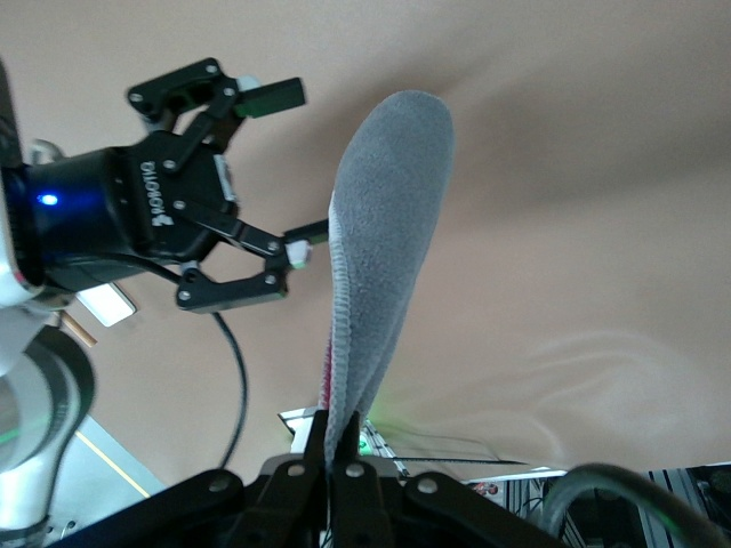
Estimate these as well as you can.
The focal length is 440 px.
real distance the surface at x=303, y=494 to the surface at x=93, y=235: 8.7 in
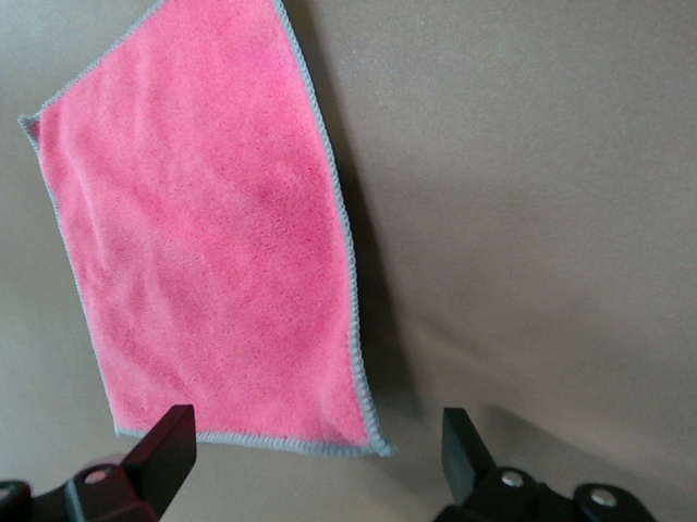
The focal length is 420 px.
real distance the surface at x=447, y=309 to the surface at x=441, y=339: 0.5 in
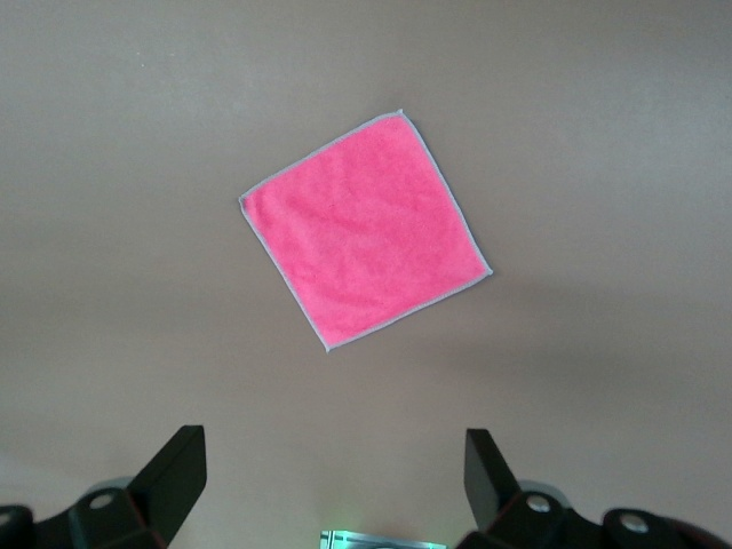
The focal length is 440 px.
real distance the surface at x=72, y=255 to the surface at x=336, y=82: 16.4 in
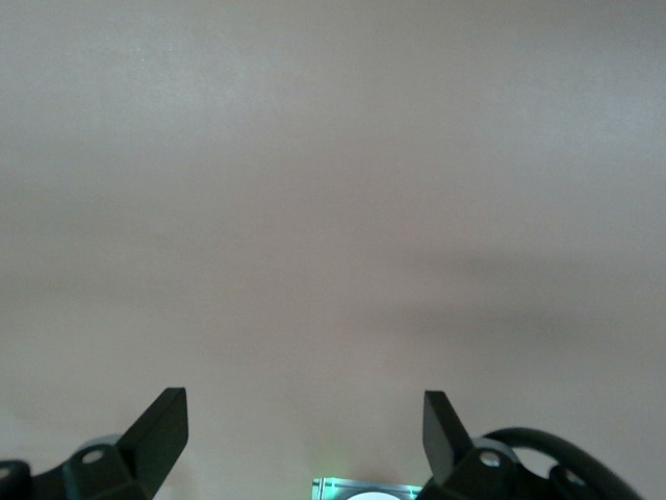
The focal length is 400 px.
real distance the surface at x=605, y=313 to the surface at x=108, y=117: 30.2 in
